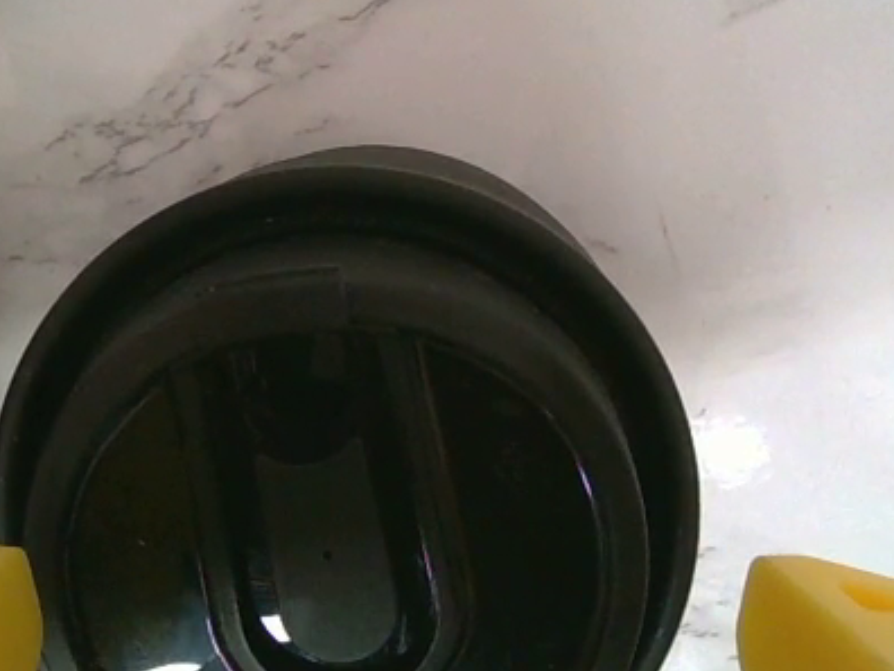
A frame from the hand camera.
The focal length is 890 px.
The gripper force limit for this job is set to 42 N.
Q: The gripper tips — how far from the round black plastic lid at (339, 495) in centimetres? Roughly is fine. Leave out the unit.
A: 1
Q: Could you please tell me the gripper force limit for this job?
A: The gripper force limit is 42 N.
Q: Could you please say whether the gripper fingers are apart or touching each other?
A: The gripper fingers are apart.
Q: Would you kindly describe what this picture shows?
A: A close view from above shows a round, glossy black lid over a white marble-patterned surface, with yellow gripper fingers at the lower left and right edges.
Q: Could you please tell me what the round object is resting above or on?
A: It is above a white surface with grey marble-like veins.
